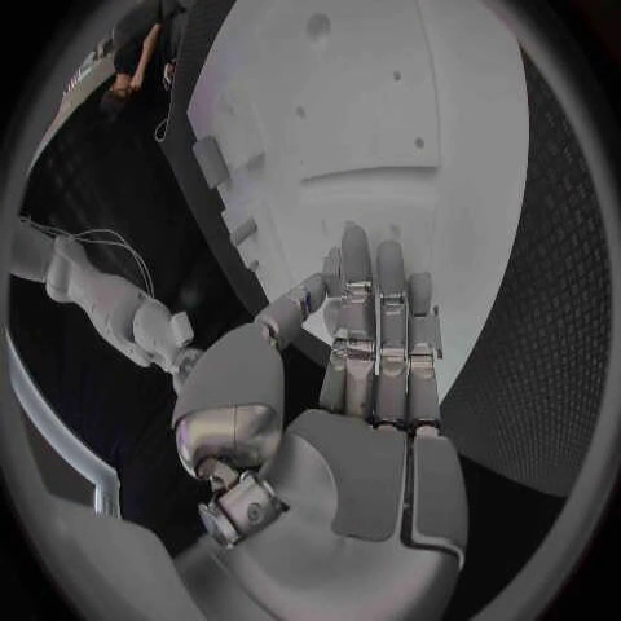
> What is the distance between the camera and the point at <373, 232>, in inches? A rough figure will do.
5 in or so.
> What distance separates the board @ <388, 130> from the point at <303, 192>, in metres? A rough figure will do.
About 0.09 m apart.
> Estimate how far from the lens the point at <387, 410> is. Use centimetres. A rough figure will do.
The depth is 8 cm.
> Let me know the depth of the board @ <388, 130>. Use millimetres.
Around 72 mm.
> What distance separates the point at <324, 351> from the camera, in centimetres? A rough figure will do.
36 cm from the camera.
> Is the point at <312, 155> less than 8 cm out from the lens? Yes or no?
no
